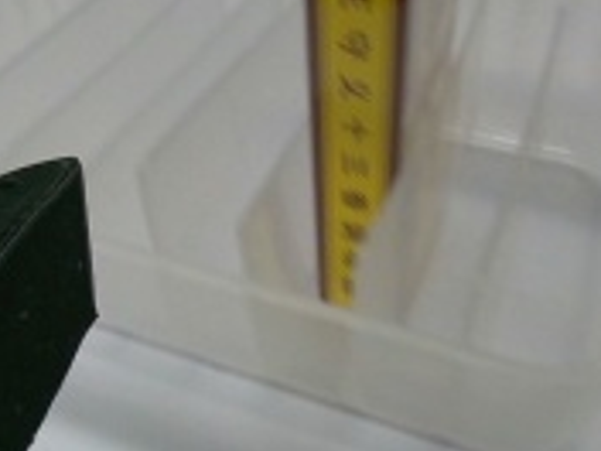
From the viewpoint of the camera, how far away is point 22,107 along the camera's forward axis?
0.759 feet

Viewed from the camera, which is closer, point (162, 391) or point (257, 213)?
point (257, 213)

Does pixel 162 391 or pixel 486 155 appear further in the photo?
pixel 486 155

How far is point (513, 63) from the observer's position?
24.9 cm

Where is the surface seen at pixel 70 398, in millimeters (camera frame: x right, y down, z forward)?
(-66, 49, 216)

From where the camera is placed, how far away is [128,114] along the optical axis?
0.236 meters

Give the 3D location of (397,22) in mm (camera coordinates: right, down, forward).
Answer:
(20, -43, 152)

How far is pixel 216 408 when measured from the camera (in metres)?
0.210

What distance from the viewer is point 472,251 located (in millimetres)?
245

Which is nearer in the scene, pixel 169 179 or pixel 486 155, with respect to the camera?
pixel 169 179

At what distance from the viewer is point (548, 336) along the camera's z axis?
22.1 centimetres

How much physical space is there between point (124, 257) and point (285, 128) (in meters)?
0.079

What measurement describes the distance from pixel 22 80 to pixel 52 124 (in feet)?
0.109

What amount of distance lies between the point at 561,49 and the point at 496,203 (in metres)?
0.056

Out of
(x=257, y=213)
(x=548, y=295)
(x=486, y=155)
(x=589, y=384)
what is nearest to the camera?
(x=589, y=384)

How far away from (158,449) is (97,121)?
0.317ft

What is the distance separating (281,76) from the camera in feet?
0.770

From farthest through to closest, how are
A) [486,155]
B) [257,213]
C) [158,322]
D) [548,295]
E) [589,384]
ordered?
1. [486,155]
2. [548,295]
3. [158,322]
4. [257,213]
5. [589,384]

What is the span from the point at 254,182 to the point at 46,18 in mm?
116

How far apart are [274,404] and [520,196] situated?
114 mm

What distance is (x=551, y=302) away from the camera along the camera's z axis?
0.229 m

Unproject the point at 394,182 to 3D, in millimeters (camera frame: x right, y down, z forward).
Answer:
(23, -11, 181)

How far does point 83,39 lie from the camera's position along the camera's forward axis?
0.828 ft
